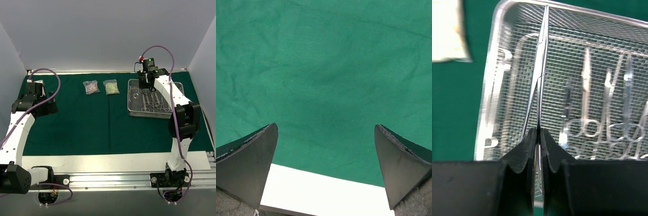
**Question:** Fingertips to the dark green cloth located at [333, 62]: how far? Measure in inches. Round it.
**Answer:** Something like 7 in.

